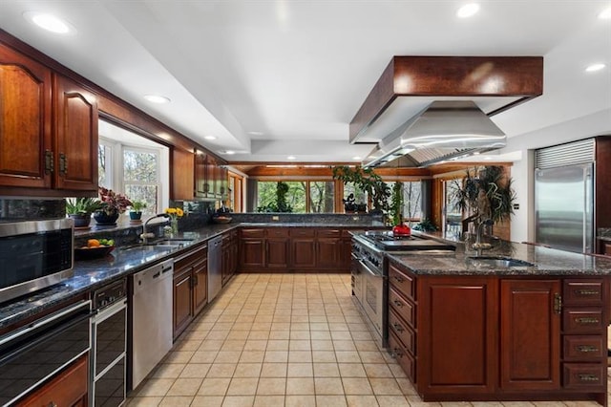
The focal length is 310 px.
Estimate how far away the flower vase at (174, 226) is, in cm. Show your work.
Opposite edges: (174, 217), (174, 236)
Real span ≈ 24.5 cm
Span in the image = 236 - 217 = 19 px
Depth = focal length * real span / span in the image = 310 * 24.5 / 19 = 399.7 cm
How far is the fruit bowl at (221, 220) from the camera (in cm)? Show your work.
Opposite edges: (212, 219), (231, 219)
Real span ≈ 36.8 cm
Span in the image = 231 - 212 = 19 px
Depth = focal length * real span / span in the image = 310 * 36.8 / 19 = 600.4 cm
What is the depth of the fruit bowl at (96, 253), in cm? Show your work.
Opposite edges: (74, 251), (113, 249)
Real span ≈ 29.2 cm
Span in the image = sqrt((113 - 74)^2 + (251 - 249)^2) = 39 px
Depth = focal length * real span / span in the image = 310 * 29.2 / 39 = 232.1 cm
